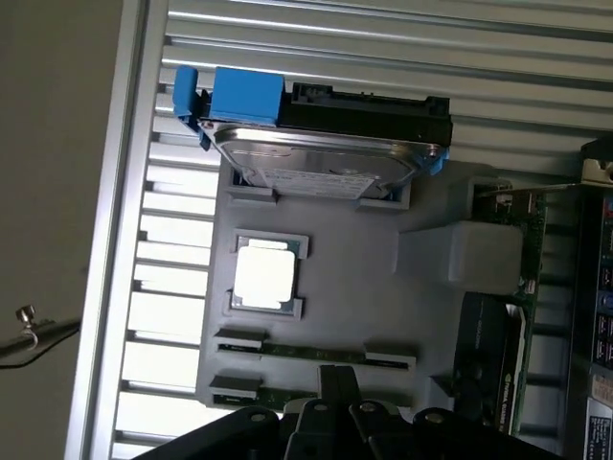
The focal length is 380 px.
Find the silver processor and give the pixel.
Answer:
(262, 275)

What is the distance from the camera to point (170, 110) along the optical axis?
0.305m

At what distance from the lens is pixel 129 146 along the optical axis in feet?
1.012

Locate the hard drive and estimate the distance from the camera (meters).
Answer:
(316, 158), 0.166 meters

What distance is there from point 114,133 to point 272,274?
0.569 ft

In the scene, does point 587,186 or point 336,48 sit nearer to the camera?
point 587,186

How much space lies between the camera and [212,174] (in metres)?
0.302

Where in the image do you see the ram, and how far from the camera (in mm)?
[316, 352], 281 mm

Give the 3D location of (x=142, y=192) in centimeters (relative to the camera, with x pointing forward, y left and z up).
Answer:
(30.2, 13.2, 3.4)

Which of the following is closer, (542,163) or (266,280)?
(266,280)

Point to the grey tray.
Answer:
(355, 287)

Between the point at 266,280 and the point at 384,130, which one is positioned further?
the point at 266,280

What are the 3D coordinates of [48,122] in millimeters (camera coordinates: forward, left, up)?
(1171, 809, 353)

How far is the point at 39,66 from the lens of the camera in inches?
46.46

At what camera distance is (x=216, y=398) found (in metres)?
0.266

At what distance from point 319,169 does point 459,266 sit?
0.260ft

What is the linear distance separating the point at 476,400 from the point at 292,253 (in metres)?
0.154

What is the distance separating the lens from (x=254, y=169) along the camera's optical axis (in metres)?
0.203

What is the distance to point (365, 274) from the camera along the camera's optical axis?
0.291 m

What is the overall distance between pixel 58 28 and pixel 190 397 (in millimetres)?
1369

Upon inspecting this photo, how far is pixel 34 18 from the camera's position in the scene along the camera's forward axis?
1.187 meters
